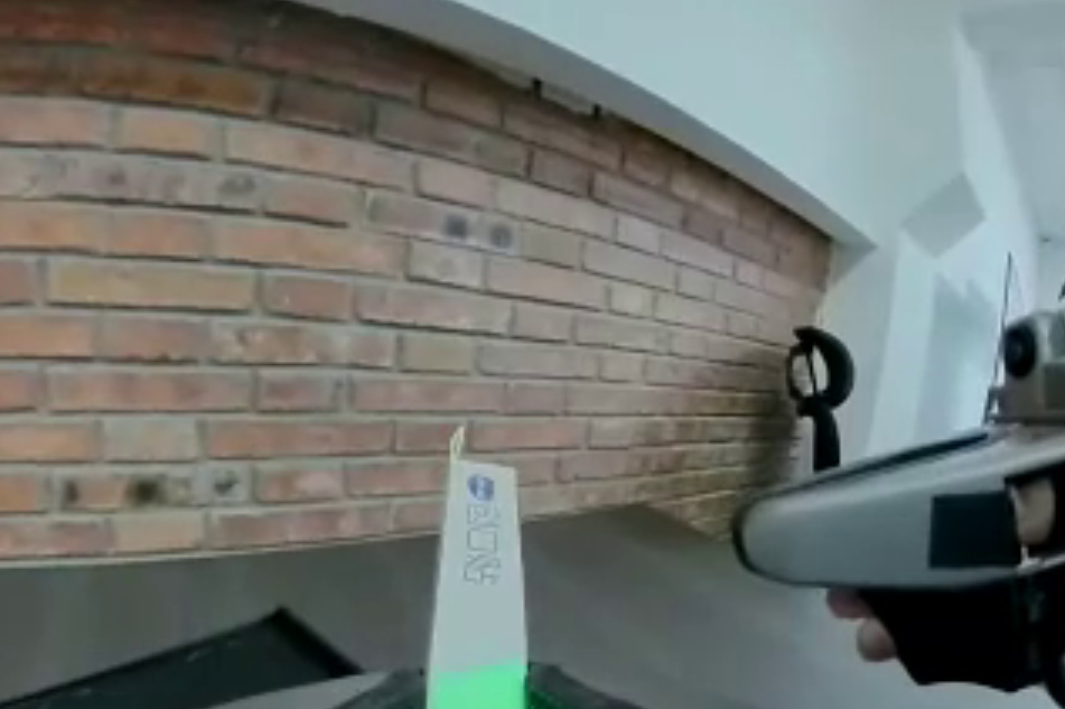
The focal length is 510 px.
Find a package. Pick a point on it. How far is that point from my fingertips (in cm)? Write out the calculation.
Where the fingertips would meet: at (504, 655), depth ≈ 11.0 cm
Package: at (478, 656), depth ≈ 10.9 cm
Forward = object depth - fingertip depth = 10.9 - 11.0 = -0.1 cm
Right of the fingertips ≈ -0.6 cm
Down from the fingertips ≈ 0.0 cm
Straight-line distance = √(forward² + right² + down²) = √((-0.1)² + (-0.6)² + 0.0²) = 0.6 cm
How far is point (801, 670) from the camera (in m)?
0.469
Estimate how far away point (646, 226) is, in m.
0.844
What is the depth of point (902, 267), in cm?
106.1
